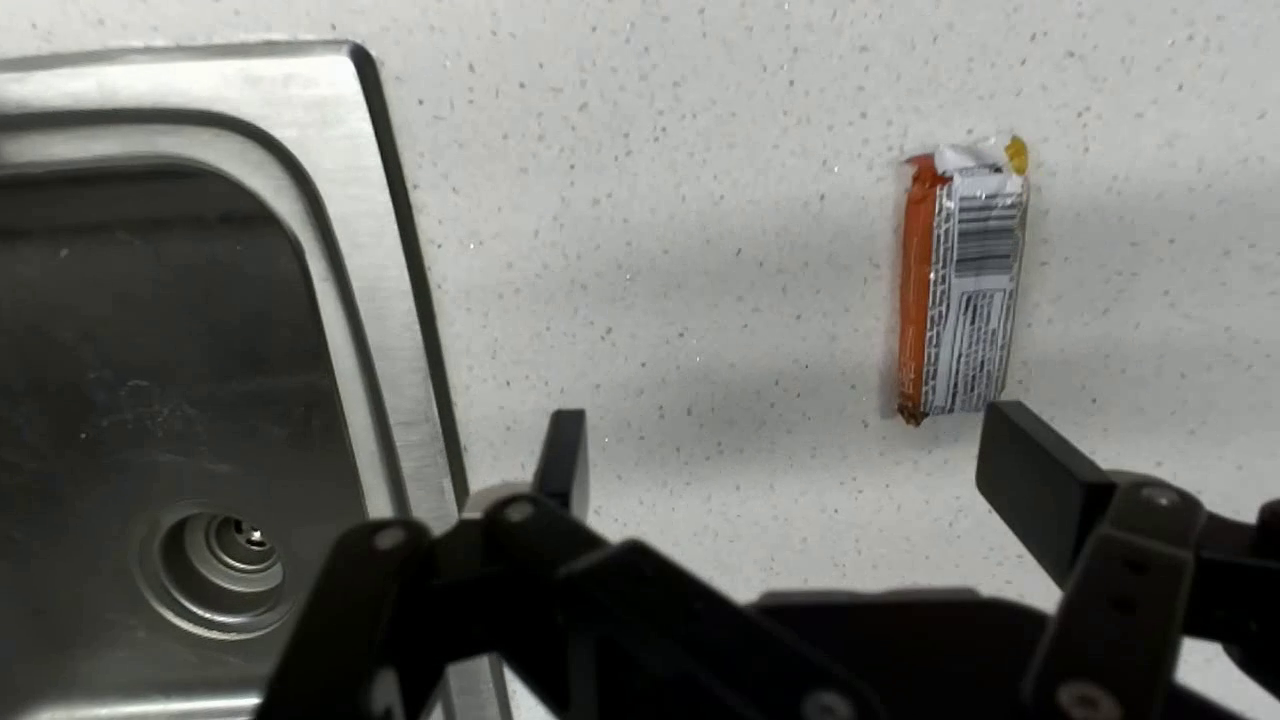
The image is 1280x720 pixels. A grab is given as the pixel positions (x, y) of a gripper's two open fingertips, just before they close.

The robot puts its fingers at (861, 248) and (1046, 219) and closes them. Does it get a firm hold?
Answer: Yes

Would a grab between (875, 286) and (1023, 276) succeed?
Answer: Yes

